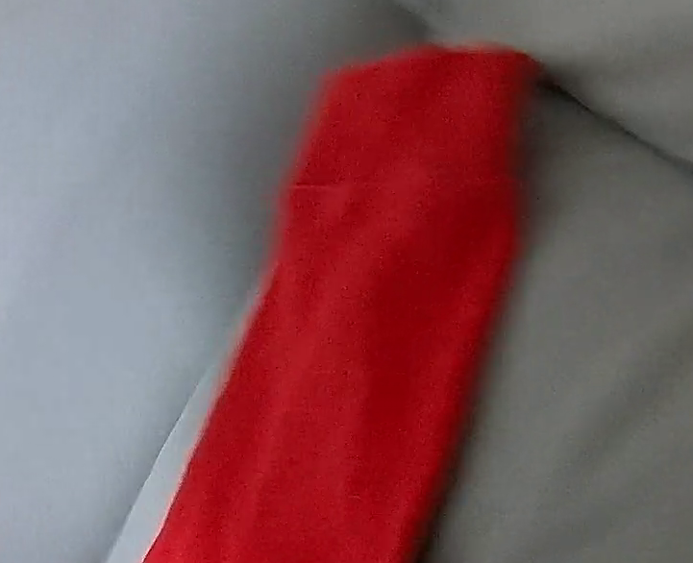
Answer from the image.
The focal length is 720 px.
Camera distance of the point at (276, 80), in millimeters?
342 millimeters
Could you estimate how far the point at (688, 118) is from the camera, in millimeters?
147 millimeters
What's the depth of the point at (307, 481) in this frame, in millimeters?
184 millimeters
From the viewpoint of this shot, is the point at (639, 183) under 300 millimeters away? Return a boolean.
true
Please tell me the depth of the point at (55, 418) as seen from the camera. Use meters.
0.365 meters
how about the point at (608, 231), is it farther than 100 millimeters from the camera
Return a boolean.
true
